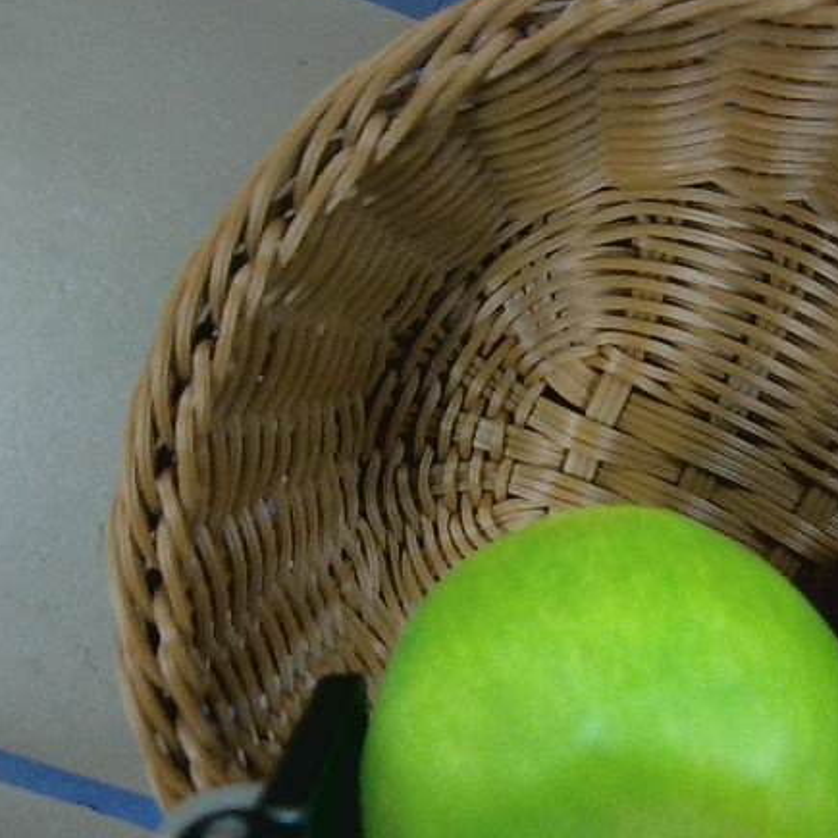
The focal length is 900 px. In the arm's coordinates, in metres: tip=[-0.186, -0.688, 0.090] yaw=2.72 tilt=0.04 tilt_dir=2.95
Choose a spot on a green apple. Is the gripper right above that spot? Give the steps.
Green apple: at (613, 673)
Going straight down, the gripper lands at: (577, 558)
Offset right in the picture ~ -0.003 m
Offset up in the picture ~ 0.022 m (as if seen from straight overhead; perspective puts the point's pixel below the landing spot)
Picture right, in the arm's axes = (cos(yaw), sin(yaw)) = (cos(2.72), sin(2.72)) = (-0.912, 0.409)
Picture up, in the arm's axes = (-sin(yaw), cos(yaw)) = (-0.409, -0.912)
Move = offset right * picture right + offset up * picture up = -0.003 * (-0.912, 0.409) + 0.022 * (-0.409, -0.912) = (-0.006, -0.021) m
New position = tip + move = (-0.186, -0.688) + (-0.006, -0.021) = (-0.192, -0.709) m
Length of the move = sqrt((-0.006)**2 + (-0.021)**2) = 0.022 m
Lined up (within 0.02 m)? 0.022 >= 0.02, so no
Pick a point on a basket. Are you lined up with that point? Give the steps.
Basket: at (756, 235)
Going straight down, the gripper lands at: (577, 558)
Offset right in the picture ~ 0.047 m
Offset up in the picture ~ 0.084 m
Picture right, in the arm's axes = (cos(yaw), sin(yaw)) = (cos(2.72), sin(2.72)) = (-0.912, 0.409)
Picture up, in the arm's axes = (-sin(yaw), cos(yaw)) = (-0.409, -0.912)
Move = offset right * picture right + offset up * picture up = 0.047 * (-0.912, 0.409) + 0.084 * (-0.409, -0.912) = (-0.077, -0.057) m
New position = tip + move = (-0.186, -0.688) + (-0.077, -0.057) = (-0.263, -0.745) m
Length of the move = sqrt((-0.077)**2 + (-0.057)**2) = 0.096 m
Lined up (within 0.02 m)? 0.096 >= 0.02, so no
